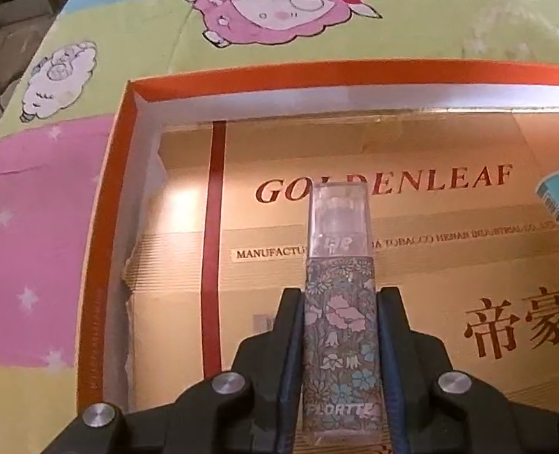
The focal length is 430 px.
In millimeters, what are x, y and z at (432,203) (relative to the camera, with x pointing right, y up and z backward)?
(62, 9, -167)

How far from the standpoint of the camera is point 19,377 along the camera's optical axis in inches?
5.64

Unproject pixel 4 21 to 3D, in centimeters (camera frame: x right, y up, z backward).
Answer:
(-125.4, 84.4, -143.8)

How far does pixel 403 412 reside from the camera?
7.5 cm

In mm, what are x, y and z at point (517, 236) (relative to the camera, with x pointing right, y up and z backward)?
(97, -5, -156)

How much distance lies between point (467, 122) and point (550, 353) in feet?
0.379

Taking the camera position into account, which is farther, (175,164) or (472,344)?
(175,164)

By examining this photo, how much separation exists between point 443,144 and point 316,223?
0.090 m

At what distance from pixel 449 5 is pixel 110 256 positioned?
0.859ft

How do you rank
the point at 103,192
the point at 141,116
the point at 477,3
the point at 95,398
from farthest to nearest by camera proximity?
the point at 477,3, the point at 141,116, the point at 103,192, the point at 95,398

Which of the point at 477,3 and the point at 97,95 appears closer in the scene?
the point at 97,95

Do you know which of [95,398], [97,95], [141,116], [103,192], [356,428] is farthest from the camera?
[97,95]

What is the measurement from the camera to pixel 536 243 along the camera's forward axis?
153mm

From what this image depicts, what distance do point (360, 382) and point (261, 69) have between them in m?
0.130

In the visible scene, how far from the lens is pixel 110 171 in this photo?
15.4 centimetres

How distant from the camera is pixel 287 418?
0.258ft

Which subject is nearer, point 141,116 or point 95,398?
point 95,398

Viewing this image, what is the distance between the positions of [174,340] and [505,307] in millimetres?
121

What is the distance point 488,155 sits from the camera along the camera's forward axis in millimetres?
178

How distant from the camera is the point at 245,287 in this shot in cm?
15.4

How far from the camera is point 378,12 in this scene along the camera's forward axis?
0.805 ft

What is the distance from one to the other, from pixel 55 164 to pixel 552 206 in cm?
22.4

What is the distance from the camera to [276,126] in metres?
0.193
